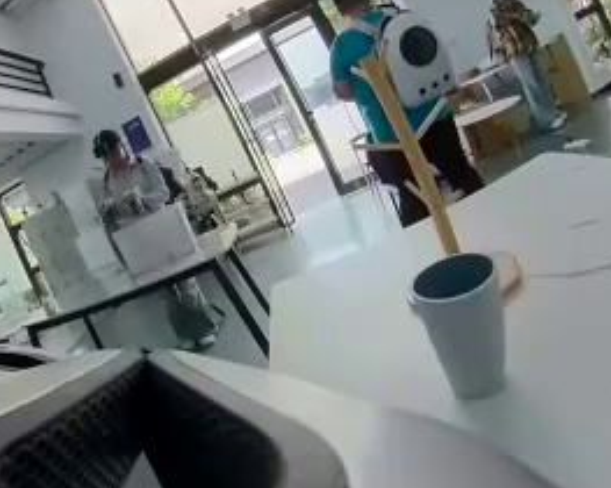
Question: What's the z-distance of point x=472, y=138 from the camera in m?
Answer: 2.24

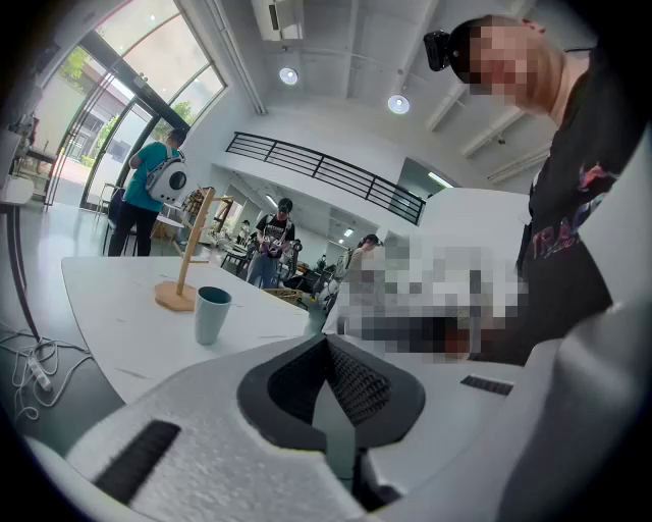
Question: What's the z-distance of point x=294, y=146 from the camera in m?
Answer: 3.66

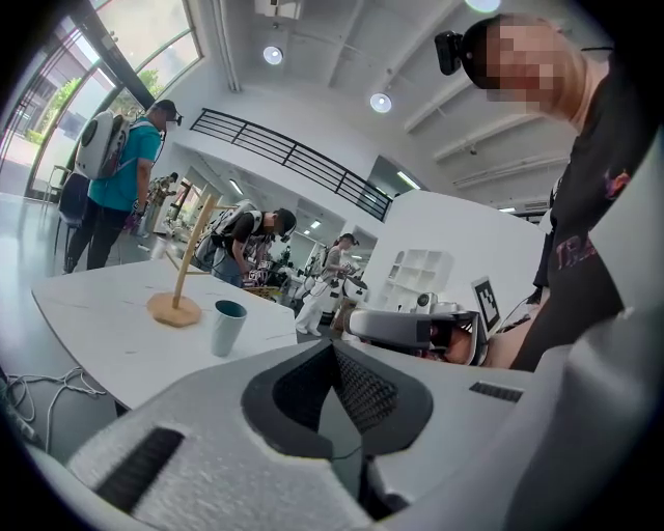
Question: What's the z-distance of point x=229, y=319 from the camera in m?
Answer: 0.29

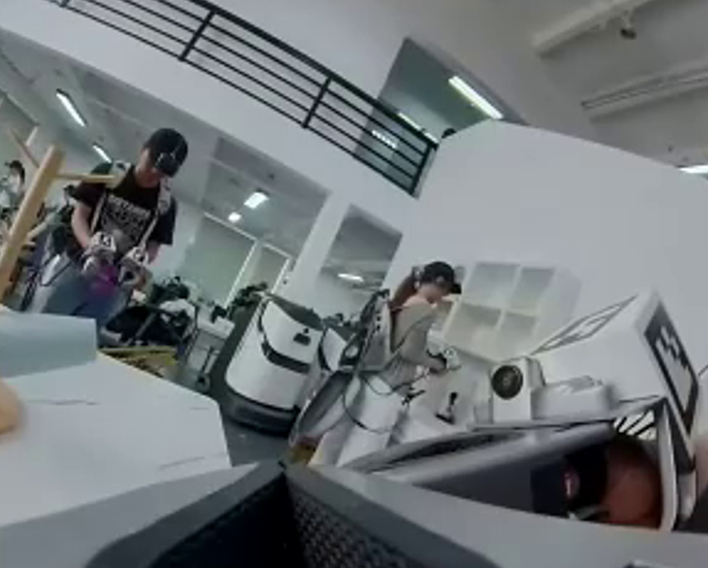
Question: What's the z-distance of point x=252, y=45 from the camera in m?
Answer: 3.46

